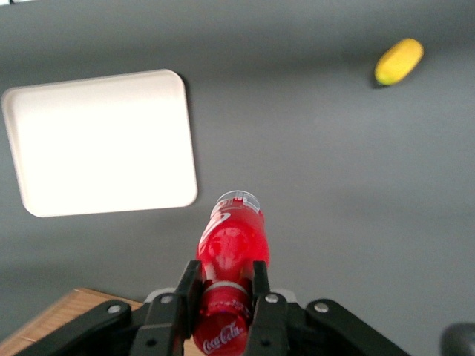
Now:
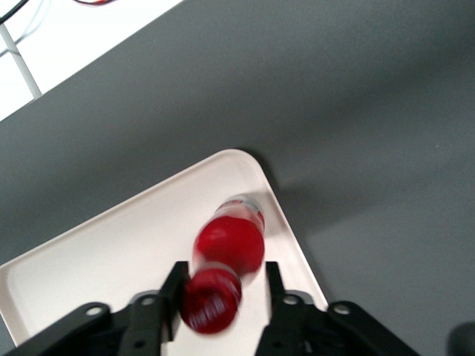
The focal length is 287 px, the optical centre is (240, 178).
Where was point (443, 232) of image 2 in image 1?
[260, 153]
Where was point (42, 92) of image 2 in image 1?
out of view
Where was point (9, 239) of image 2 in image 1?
[21, 76]
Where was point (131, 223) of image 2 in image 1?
[102, 93]
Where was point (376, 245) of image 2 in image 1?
[227, 148]
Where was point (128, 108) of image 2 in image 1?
[121, 25]
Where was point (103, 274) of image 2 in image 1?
[76, 117]
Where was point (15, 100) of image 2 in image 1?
out of view
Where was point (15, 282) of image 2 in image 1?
[18, 104]
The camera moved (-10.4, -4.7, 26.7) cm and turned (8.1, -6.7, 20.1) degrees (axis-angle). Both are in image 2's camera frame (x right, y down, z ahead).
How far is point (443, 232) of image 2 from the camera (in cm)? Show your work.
In image 1: (260, 153)
Lens distortion: small
With the camera's turn undone = (260, 153) rotated by (-8.1, 6.7, -20.1) degrees = (290, 182)
Parallax in x = 290 - 443 = -153 px
Pixels from centre = 290 - 240 = 50 px
Depth = (focal length * move right - pixels from centre * move ahead) / parallax = (287 * (-10.4) - 50 * 26.7) / (-153) = (-2984.8 - 1335) / (-153) = -4319.8 / (-153) = 28.2 cm
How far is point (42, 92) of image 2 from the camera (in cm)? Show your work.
In image 1: out of view, so can't triangulate
Depth by eye ~ 35.3 cm
